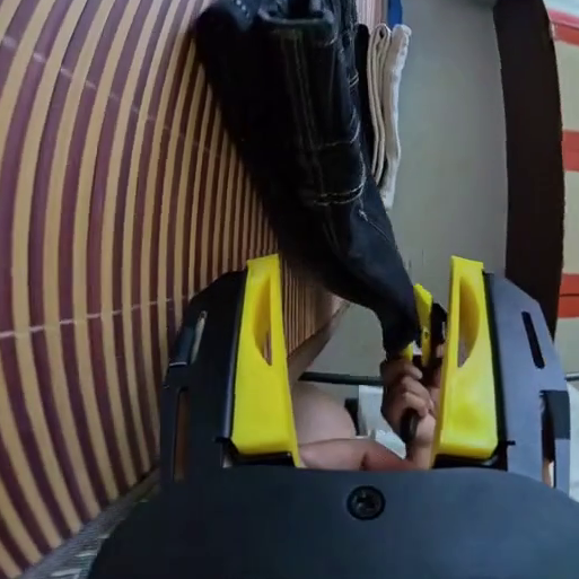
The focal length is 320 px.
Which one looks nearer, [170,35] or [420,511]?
[420,511]

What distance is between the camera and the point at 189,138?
0.123 m

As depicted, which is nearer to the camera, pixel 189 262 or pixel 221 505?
pixel 221 505

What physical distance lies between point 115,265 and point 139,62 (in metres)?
0.066

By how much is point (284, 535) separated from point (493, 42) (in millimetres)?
2402

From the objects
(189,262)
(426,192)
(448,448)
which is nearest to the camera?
(448,448)

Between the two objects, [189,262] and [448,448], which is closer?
[448,448]

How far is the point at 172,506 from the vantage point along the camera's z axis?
0.054 metres

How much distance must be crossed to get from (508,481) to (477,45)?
2.313m

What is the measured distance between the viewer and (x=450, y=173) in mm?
1572

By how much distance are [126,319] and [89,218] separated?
36mm

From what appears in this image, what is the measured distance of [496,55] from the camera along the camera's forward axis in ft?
4.445

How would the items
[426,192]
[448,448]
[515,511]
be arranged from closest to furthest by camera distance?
[515,511]
[448,448]
[426,192]

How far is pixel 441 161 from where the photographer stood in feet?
5.160

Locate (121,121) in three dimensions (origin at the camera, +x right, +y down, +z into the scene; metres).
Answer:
(-0.055, -0.050, 0.086)

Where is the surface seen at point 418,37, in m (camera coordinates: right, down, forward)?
(0.718, -1.536, 1.446)

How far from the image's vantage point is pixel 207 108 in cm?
13.0

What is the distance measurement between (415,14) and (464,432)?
232.4 centimetres

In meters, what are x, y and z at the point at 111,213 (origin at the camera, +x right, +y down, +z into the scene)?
(-0.056, -0.022, 0.091)

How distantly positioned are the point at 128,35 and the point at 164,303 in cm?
9.6

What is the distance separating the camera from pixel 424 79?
1.498 meters

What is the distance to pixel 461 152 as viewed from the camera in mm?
1536

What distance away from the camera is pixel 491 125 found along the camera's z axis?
1459mm
